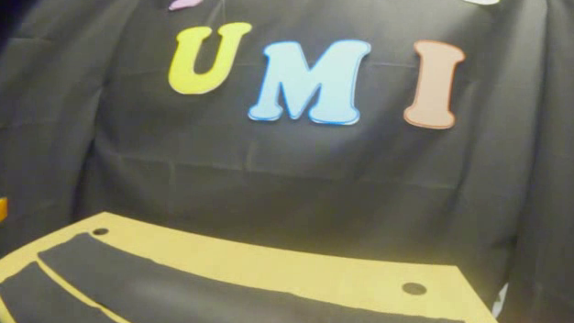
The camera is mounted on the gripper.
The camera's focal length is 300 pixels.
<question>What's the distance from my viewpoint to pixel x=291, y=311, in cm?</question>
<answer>41.4 centimetres</answer>
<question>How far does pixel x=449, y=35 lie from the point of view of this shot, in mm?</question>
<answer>680 millimetres</answer>
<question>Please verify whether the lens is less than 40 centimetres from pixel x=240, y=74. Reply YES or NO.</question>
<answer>NO</answer>
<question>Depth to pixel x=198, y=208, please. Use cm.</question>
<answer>89.4 centimetres</answer>
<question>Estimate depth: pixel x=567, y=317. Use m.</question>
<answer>0.328 metres</answer>
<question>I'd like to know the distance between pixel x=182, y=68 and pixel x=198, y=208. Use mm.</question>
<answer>496 millimetres</answer>
